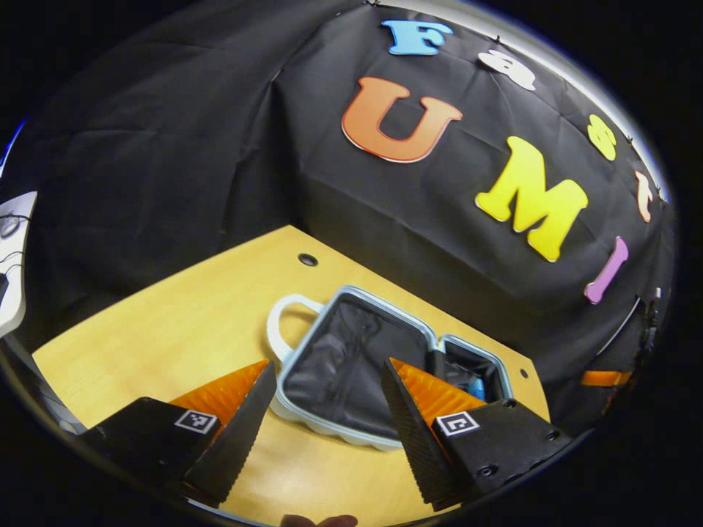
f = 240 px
Query: Looking at this photo, is point x=413, y=389 or point x=519, y=168 farther from where the picture was taken?
Result: point x=519, y=168
Query: please estimate depth for point x=421, y=293
I need it in inches. Just the number.
Result: 26.2
Query: camera to point x=150, y=217 distance pls
I need it in inches. Just the number.
Result: 18.5
Query: Give me the depth of point x=443, y=287. I need it in inches. Just the number.
Result: 25.3
Query: camera to point x=445, y=264 distance pls
I need it in inches. Just the number.
Result: 24.2
Query: What's the depth of point x=235, y=163 in this frame? I need it in inches. Just the number.
Result: 22.1
Query: From point x=443, y=287, how far is point x=421, y=293? I need it in inches. Just the number.
Result: 2.7
Query: So how far is point x=150, y=217 from point x=445, y=264? I need it in inches. Just the number.
Result: 34.1
